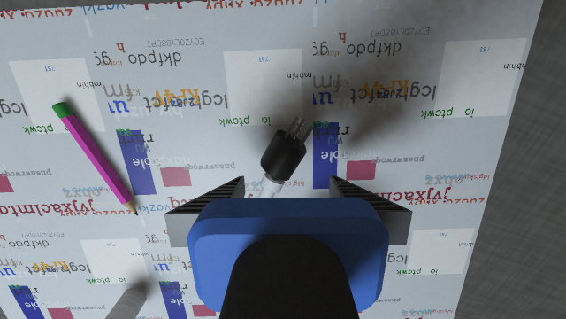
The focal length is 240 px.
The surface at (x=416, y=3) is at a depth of 16.7 centimetres.
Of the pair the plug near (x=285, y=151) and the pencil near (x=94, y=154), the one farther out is the pencil.
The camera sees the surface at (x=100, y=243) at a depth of 23.8 centimetres.
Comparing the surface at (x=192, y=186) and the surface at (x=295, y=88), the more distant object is the surface at (x=192, y=186).
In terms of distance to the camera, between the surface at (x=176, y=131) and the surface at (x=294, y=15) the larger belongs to the surface at (x=176, y=131).
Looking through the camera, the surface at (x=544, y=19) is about 17.0 centimetres away.
